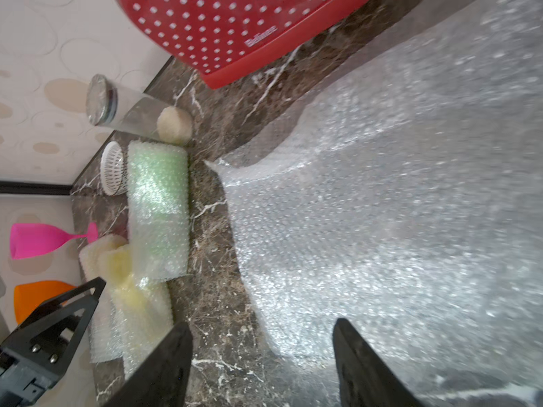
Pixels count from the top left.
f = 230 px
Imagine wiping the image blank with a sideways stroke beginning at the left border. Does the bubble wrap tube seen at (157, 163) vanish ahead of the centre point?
yes
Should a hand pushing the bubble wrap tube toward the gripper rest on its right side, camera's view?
no
